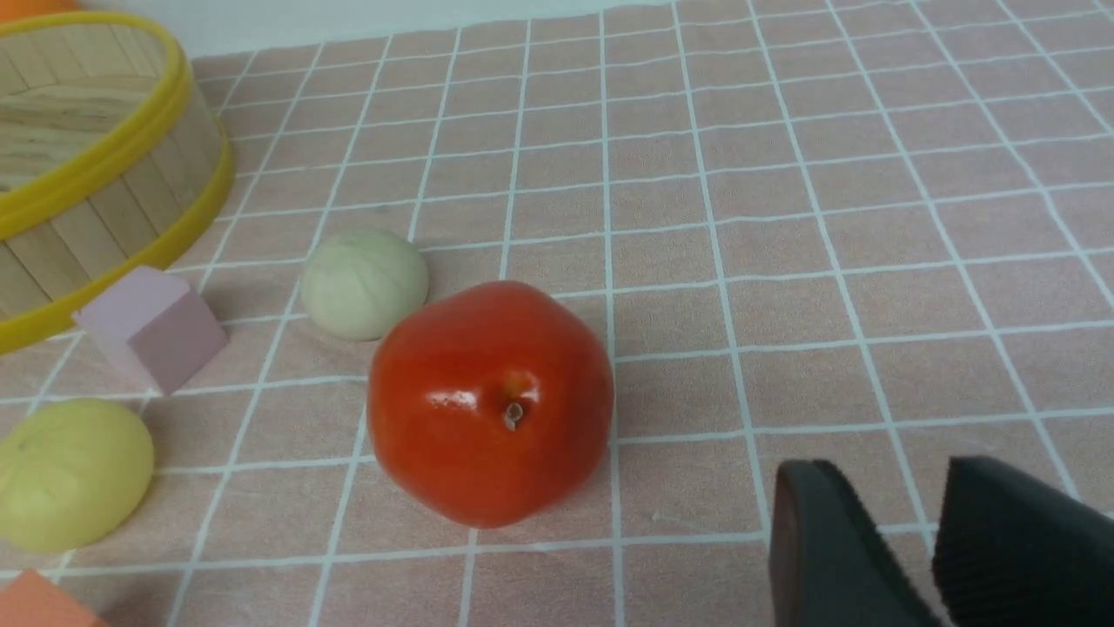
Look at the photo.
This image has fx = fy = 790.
For my lab report, what is the width of the red fruit at x=493, y=401? -> ~0.078 m
